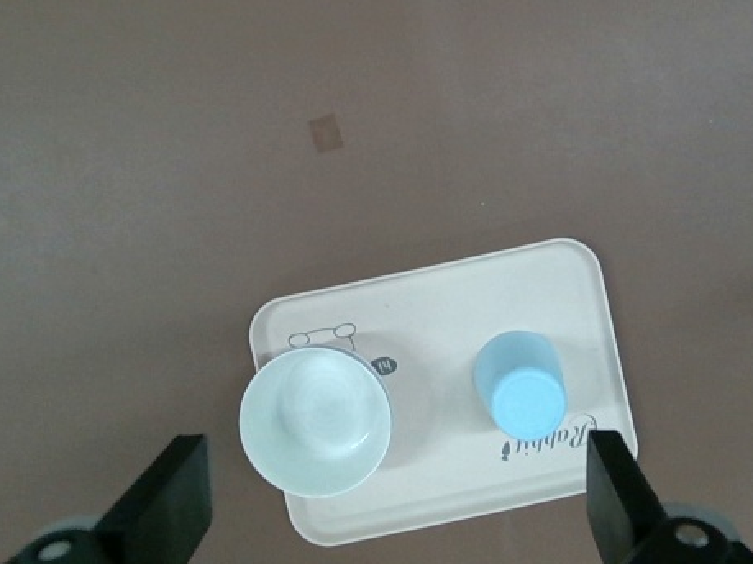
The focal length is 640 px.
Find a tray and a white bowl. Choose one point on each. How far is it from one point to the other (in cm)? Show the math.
Tray: at (453, 297), depth: about 54.7 cm
White bowl: at (317, 420), depth: about 53.3 cm
Offset in the image plane: about 15.3 cm
Depth offset = 54.7 - 53.3 = 1.4 cm
Total distance = sqrt(offset in the image plane^2 + depth offset^2) = sqrt(15.3^2 + 1.4^2) = 15.4 cm
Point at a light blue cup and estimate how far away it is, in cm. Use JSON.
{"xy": [522, 381], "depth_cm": 46.2}
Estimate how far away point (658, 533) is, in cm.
10.7
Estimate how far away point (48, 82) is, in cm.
54.6
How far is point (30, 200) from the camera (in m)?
0.549
